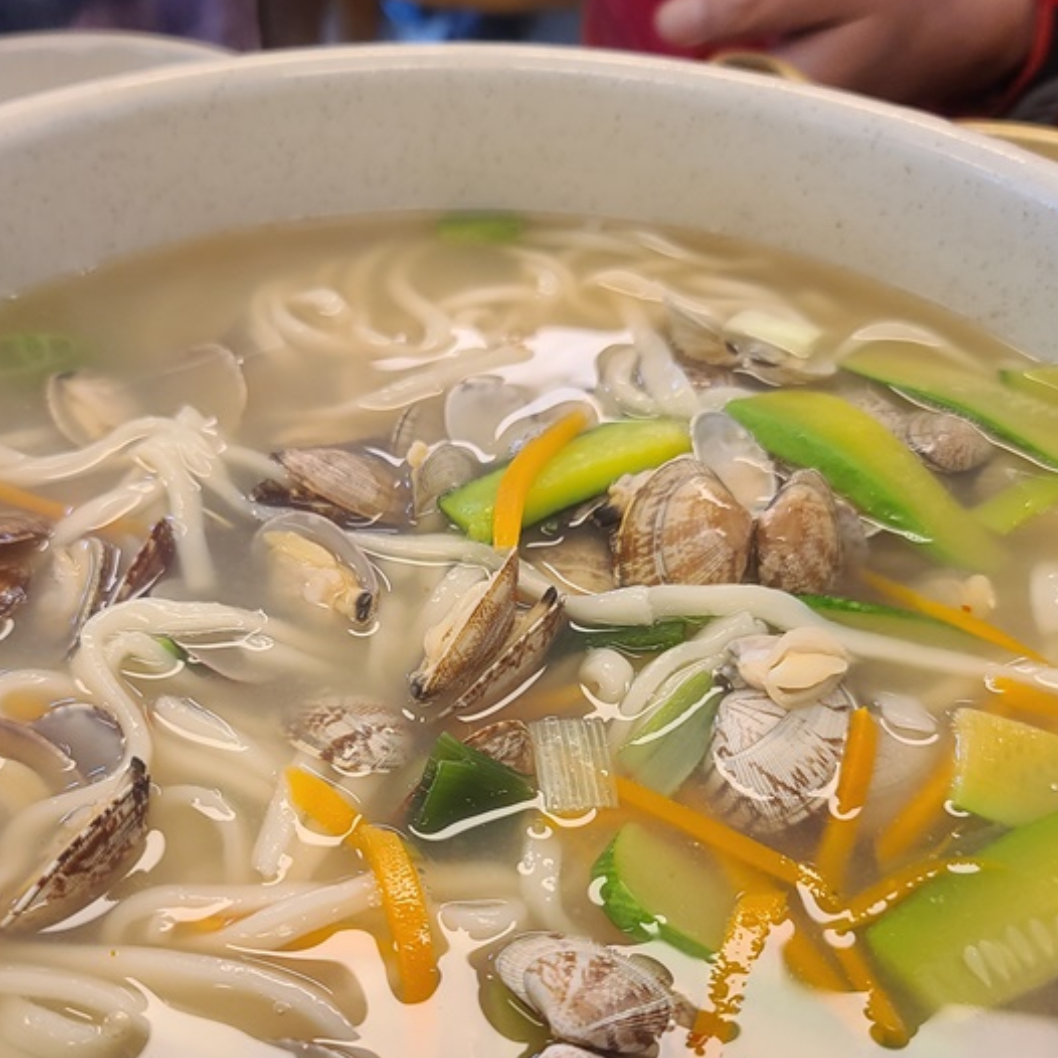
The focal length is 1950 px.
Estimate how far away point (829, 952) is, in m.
0.318
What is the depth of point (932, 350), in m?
0.445
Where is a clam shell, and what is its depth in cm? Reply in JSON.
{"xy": [590, 992], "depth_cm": 29.9}
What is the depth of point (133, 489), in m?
0.406
